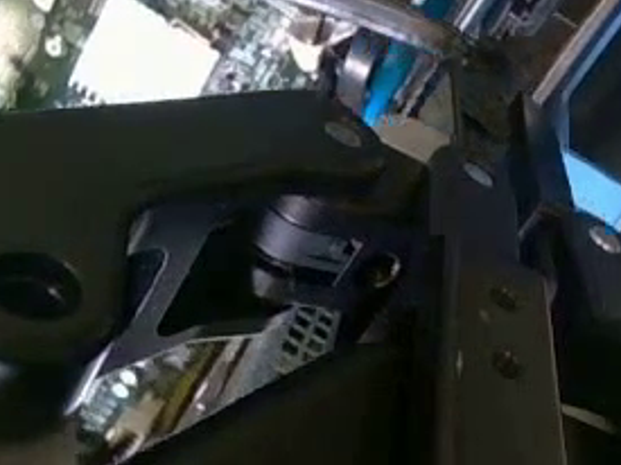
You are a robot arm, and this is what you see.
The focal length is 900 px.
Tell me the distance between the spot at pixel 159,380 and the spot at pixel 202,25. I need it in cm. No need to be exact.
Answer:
16
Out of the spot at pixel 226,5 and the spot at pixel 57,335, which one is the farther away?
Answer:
spot at pixel 226,5
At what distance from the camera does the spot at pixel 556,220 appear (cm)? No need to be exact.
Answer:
12
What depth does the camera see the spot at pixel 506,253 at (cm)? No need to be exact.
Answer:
10
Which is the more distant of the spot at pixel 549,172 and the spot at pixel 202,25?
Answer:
spot at pixel 202,25
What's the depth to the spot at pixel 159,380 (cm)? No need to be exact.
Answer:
42
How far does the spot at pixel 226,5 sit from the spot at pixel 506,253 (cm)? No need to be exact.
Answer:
26
